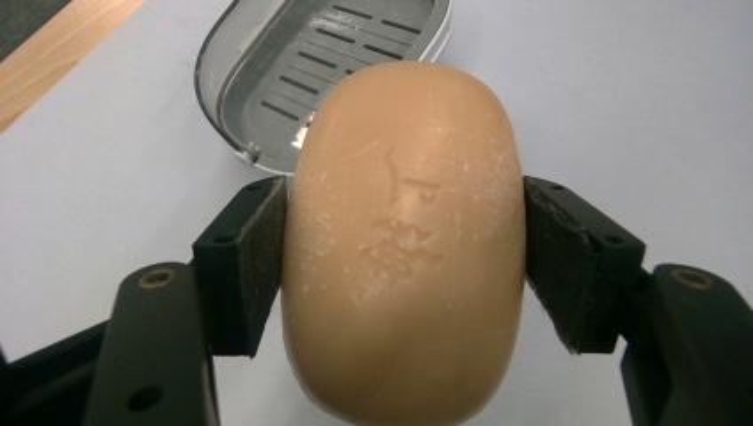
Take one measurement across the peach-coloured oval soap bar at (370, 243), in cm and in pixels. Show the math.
Real size: about 5.7 cm
Endpoints: (285, 243), (523, 243)
Size in pixels = 523 - 285 = 238 px
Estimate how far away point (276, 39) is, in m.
0.197
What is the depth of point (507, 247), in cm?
8.8
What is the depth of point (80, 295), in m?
0.201
